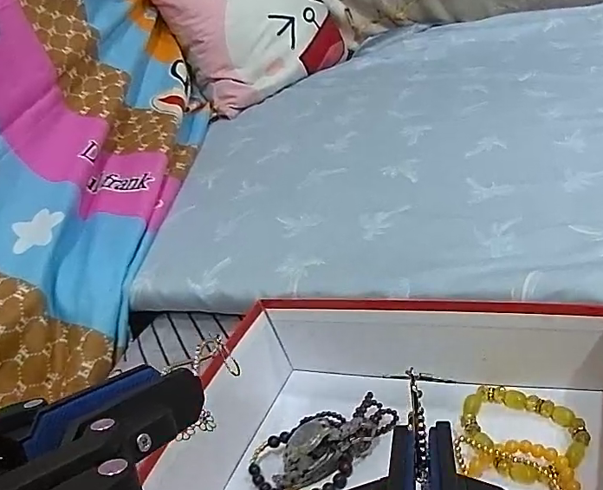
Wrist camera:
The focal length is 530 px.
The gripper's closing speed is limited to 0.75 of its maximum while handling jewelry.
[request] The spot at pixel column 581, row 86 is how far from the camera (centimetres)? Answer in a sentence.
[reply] The camera sees the spot at pixel column 581, row 86 at a depth of 59.6 centimetres.
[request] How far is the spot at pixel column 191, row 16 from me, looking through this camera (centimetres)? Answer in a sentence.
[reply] From the look of it, the spot at pixel column 191, row 16 is 86.7 centimetres from the camera.
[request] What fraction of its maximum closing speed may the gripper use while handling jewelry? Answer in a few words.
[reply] 0.75 of maximum
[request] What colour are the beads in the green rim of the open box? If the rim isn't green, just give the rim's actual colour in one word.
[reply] Red
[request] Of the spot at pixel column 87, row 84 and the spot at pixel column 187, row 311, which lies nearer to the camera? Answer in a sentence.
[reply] Of the spot at pixel column 87, row 84 and the spot at pixel column 187, row 311, nearest the camera position is the spot at pixel column 187, row 311.
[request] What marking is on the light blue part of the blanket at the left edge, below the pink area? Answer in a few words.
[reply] A white star shape
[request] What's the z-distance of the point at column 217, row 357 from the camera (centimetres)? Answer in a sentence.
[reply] The estimated depth of the point at column 217, row 357 from the camera is 32.2 centimetres.
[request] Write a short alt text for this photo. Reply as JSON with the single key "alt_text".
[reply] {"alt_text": "A gripper reaching into an open box of beaded jewelry beside a bed"}
